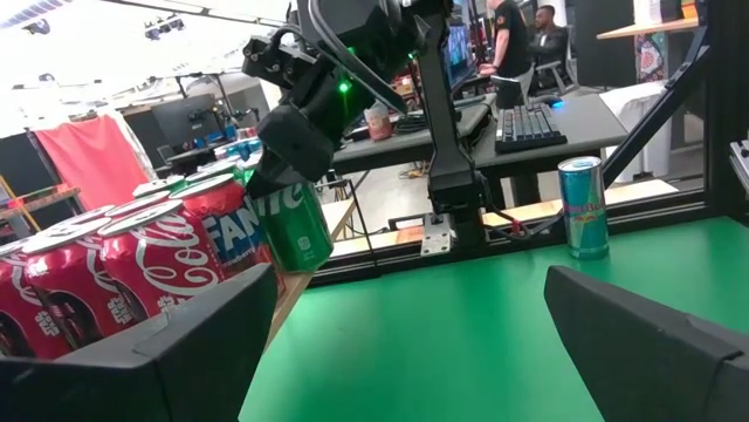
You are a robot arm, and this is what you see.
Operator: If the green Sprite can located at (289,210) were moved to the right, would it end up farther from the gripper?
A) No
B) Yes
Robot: A) No
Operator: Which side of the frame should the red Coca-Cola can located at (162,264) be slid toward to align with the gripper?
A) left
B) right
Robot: B) right
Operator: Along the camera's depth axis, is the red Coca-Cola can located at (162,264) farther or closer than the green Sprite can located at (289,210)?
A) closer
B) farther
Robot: A) closer
